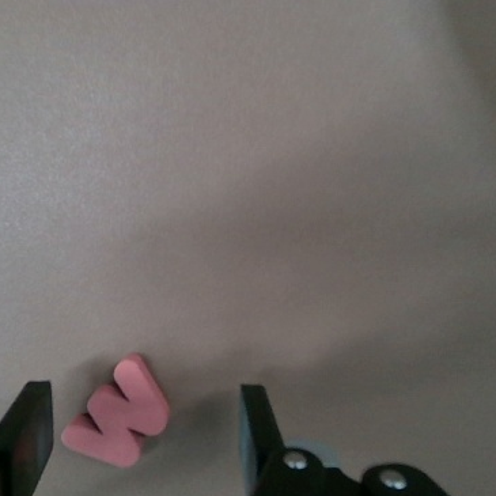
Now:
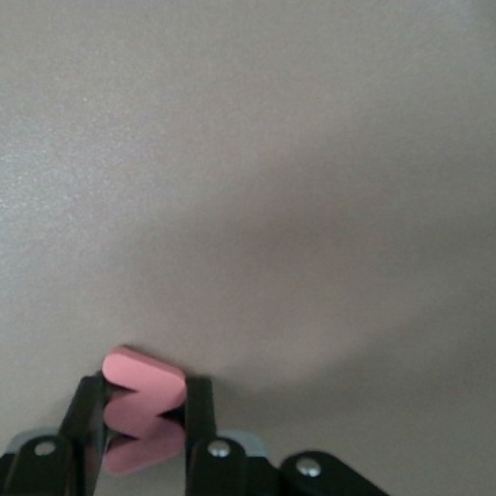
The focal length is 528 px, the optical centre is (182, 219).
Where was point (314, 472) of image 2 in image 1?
on the gripper
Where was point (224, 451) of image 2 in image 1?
on the gripper
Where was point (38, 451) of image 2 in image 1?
on the gripper
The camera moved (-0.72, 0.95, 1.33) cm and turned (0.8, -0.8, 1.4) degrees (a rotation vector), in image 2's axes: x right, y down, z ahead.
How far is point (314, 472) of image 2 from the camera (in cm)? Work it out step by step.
Match in image 1: it moves with the camera, so can't triangulate
Depth ~ 10.7 cm
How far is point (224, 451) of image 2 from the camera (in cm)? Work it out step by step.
Match in image 1: it moves with the camera, so can't triangulate
Depth ~ 11.6 cm
